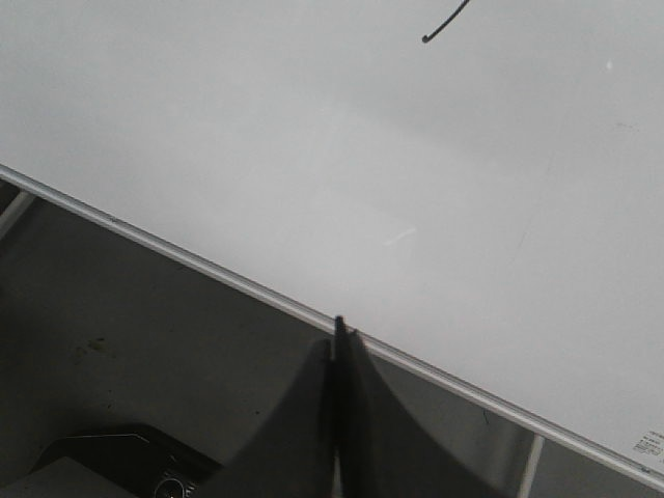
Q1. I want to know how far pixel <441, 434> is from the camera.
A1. 1.080 m

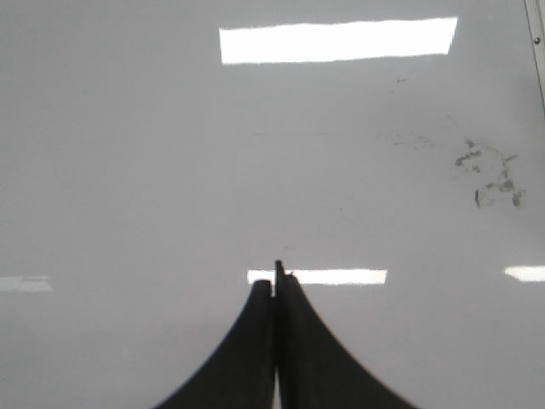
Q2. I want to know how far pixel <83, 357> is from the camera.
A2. 0.327 m

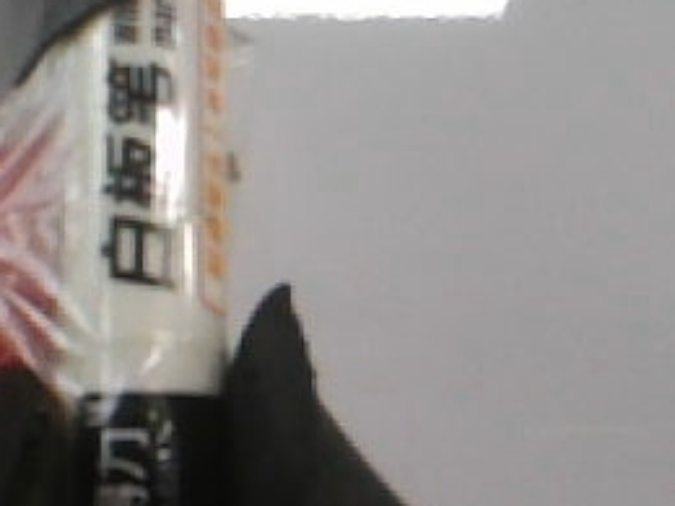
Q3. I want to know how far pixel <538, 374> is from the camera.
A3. 0.164 m

